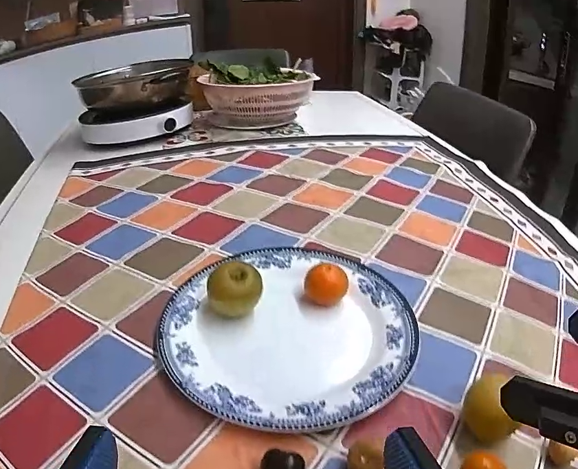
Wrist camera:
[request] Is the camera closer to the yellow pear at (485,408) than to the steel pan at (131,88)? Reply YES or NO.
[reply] YES
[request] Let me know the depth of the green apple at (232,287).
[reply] roughly 339 mm
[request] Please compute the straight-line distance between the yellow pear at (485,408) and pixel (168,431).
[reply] roughly 219 mm
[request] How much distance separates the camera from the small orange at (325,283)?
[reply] roughly 366 mm
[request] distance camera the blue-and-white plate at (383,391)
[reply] roughly 281 mm
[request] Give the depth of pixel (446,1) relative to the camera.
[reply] roughly 1833 mm
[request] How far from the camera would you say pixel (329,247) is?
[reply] roughly 469 mm
